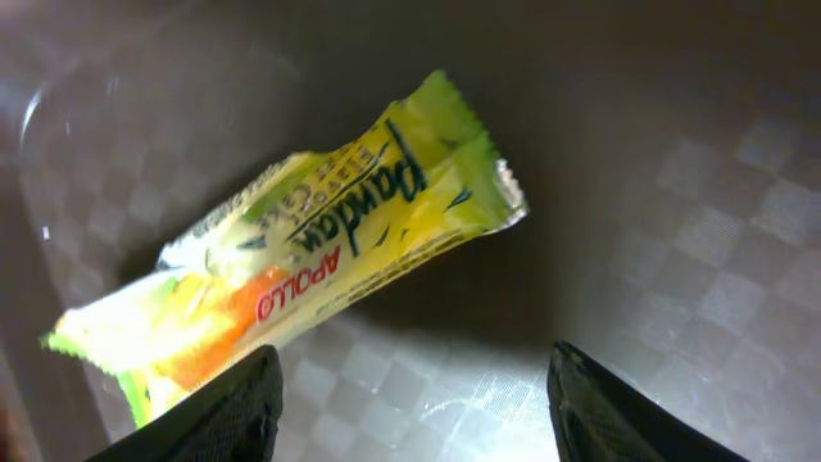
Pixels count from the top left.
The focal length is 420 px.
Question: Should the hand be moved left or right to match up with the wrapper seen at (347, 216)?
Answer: Pretty sure it's left.

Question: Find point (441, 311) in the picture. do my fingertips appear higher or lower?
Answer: The fingertips are lower in the picture.

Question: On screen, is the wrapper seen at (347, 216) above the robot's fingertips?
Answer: Yes.

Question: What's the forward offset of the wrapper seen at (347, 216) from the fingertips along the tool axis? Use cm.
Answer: The wrapper seen at (347, 216) is 2.2 cm ahead.

